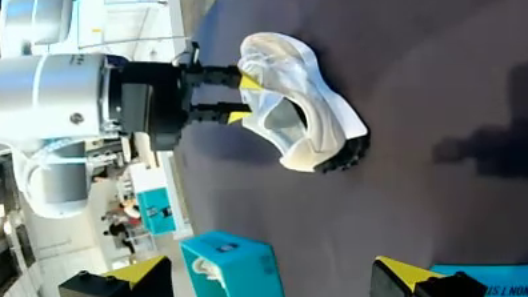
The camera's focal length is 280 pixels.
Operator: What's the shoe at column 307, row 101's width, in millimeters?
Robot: Maybe 130 mm.
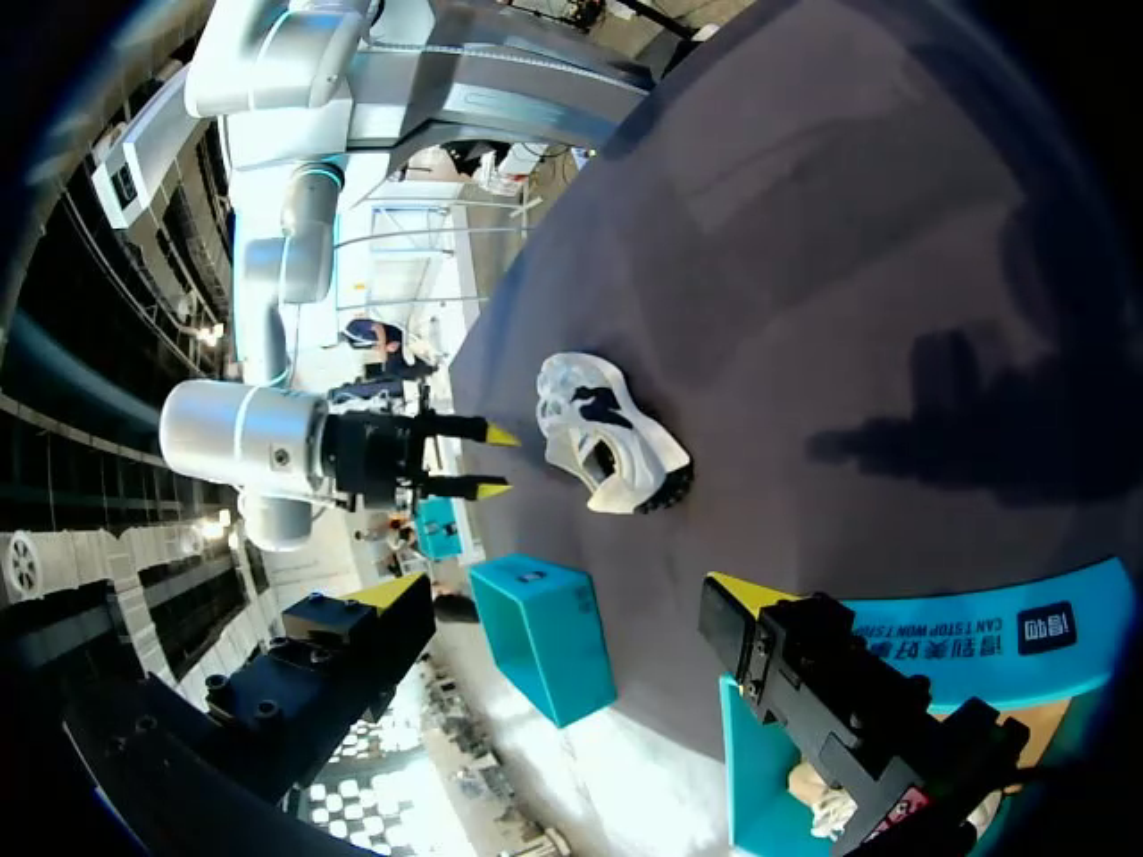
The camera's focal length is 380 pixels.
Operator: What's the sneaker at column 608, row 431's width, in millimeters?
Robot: Maybe 123 mm.
